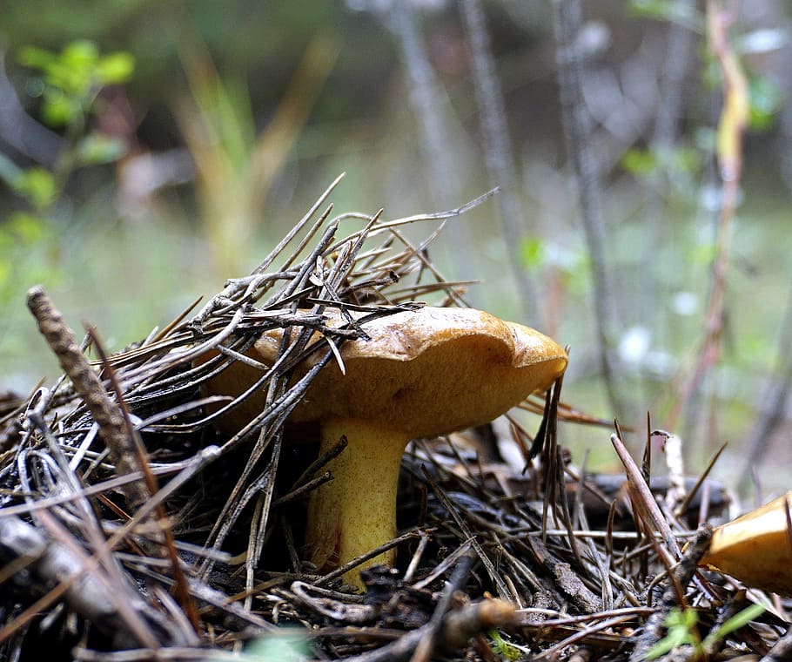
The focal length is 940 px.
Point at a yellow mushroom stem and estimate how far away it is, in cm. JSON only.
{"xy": [356, 495], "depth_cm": 22.9}
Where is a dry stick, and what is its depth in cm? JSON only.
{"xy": [151, 489], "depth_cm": 17.4}
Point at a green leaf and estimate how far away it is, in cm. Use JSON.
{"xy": [735, 623], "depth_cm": 17.1}
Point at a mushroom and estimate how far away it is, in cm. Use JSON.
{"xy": [398, 408], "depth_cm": 22.2}
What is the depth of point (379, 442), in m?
0.23
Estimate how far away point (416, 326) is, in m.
0.20
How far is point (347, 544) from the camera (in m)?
0.23
